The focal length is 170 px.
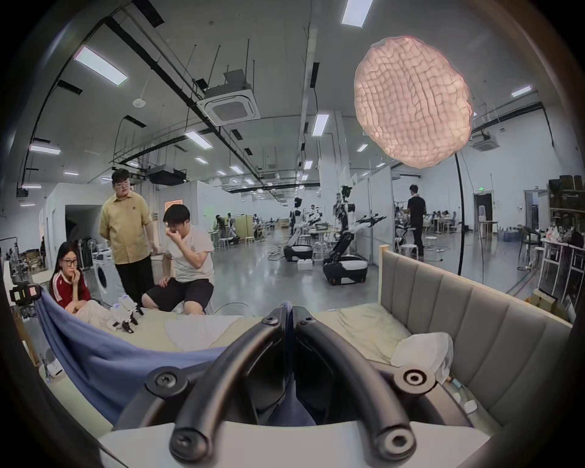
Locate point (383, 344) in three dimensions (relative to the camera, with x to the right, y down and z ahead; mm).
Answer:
(417, 506, 625)

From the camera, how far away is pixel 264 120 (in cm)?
550.6

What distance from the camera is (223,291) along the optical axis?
2638mm

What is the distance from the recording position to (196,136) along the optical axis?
3.56m

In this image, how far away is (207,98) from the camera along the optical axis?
2145mm

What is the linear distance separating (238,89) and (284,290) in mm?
3462

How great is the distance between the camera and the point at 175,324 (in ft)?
2.75

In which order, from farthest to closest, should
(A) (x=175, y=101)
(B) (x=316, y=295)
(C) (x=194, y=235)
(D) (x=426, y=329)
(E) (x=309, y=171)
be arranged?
(E) (x=309, y=171) → (A) (x=175, y=101) → (B) (x=316, y=295) → (C) (x=194, y=235) → (D) (x=426, y=329)

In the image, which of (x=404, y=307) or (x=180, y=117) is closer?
(x=404, y=307)

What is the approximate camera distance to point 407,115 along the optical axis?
2.348 ft

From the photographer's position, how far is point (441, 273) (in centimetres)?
51.2

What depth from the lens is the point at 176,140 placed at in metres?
3.88

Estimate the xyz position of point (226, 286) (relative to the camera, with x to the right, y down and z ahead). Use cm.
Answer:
(-115.7, 91.5, 281.8)

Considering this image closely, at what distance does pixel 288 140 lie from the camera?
671.7cm

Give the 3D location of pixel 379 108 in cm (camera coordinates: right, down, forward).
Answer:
(56.9, -82.5, 84.7)

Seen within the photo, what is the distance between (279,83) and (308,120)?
218.4cm

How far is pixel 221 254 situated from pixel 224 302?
372.9cm

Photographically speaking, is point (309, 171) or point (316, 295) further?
point (309, 171)

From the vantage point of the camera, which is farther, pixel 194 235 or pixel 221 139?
pixel 221 139

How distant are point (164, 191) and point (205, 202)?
2048 mm

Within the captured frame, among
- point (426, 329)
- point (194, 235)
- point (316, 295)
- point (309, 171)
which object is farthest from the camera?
point (309, 171)

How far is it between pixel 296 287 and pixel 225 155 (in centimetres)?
640.4

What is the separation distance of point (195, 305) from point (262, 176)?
733.9cm
